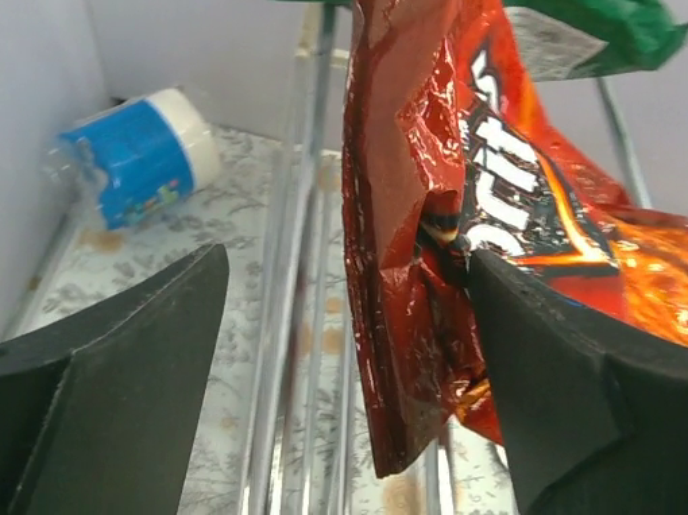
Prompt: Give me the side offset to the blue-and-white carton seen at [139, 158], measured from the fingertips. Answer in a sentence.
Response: The left/right displacement of the blue-and-white carton seen at [139, 158] relative to the tool tip is 204 mm left.

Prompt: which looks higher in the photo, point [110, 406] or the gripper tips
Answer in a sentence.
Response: In the photo, the gripper tips appear higher than point [110, 406].

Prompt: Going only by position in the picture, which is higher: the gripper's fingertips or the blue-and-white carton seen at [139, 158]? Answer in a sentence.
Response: In the picture, the blue-and-white carton seen at [139, 158] appears higher than the gripper's fingertips.

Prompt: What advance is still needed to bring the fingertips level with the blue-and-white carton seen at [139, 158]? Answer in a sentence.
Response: Counting only the direction the gripper points, the blue-and-white carton seen at [139, 158] is ahead of the jaw tips by 270 mm.

